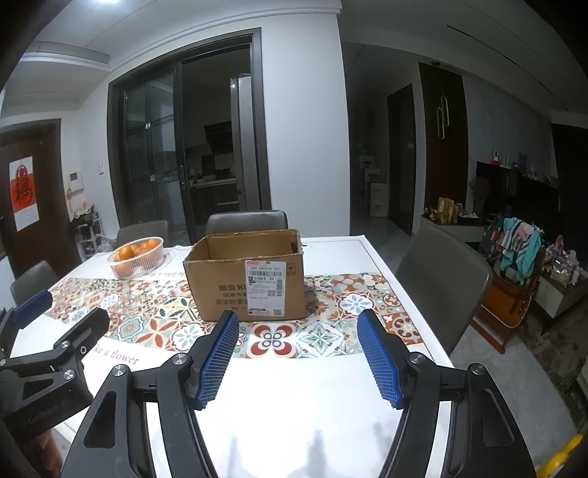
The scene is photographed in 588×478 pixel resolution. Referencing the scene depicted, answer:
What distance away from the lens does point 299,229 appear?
1.729 meters

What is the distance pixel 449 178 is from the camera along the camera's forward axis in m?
2.174

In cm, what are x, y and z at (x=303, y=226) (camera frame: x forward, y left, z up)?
(171.5, -4.4, 20.5)

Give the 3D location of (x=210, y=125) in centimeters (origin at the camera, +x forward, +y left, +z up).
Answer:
(318.2, 147.1, 216.0)

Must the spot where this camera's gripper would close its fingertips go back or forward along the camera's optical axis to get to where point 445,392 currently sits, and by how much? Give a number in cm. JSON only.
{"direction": "back", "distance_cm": 7.0}

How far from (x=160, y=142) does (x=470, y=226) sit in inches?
127.58

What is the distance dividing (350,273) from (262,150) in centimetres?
124.0

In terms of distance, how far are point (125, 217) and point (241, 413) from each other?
7.448 feet

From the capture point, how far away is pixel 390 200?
3453 millimetres

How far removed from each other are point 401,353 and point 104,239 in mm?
2514

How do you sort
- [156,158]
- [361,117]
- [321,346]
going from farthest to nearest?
[361,117] > [156,158] > [321,346]

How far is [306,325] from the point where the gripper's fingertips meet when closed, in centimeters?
33.4

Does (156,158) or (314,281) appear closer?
(314,281)

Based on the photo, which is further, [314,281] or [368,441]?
[314,281]

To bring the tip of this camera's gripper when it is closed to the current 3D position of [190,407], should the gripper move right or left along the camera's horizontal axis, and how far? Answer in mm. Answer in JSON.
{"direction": "left", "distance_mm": 36}

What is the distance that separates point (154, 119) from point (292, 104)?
1227 mm

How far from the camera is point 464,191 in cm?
222.1

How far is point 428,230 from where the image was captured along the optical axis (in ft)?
1.932

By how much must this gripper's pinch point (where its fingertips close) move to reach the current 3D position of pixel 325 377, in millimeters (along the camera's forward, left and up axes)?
(193, -45, -162)

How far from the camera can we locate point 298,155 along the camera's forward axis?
1.502m

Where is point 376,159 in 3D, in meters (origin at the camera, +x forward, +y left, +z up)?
(3.562, -1.381, 1.651)

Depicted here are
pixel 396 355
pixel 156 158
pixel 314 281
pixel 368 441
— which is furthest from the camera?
pixel 156 158

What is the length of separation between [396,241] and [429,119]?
5.241ft

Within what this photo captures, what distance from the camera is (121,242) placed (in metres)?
0.917

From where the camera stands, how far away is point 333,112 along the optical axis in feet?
4.478

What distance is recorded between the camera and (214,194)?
3472 millimetres

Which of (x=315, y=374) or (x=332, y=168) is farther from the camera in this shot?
(x=332, y=168)
